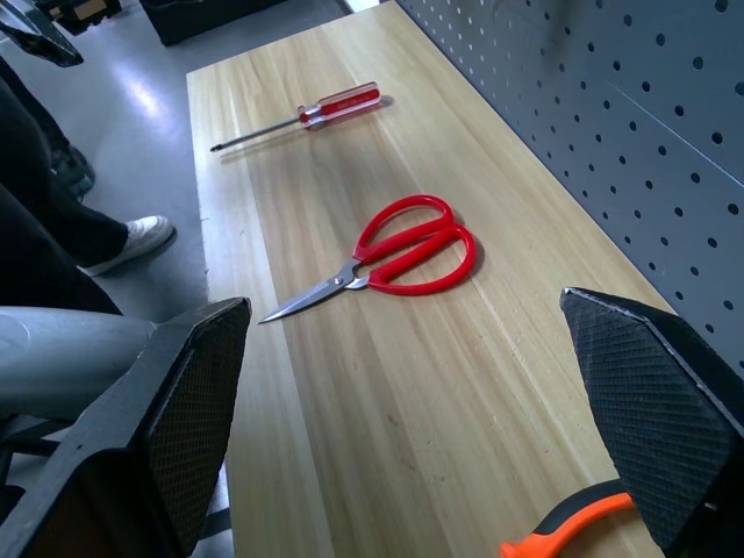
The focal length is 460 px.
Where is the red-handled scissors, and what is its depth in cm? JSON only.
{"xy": [437, 233], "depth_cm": 34.2}
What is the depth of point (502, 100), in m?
0.41
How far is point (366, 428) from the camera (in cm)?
27.1
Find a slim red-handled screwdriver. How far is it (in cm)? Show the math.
Pixel: (360, 98)
Edges: (212, 152), (378, 90)
Apparent size = sqrt((378 - 212)^2 + (152 - 90)^2) = 177 px
Real size ≈ 18.1 cm
Depth = focal length * real size / apparent size = 460 * 18.1 / 177 = 47.0 cm
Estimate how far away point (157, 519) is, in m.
0.06
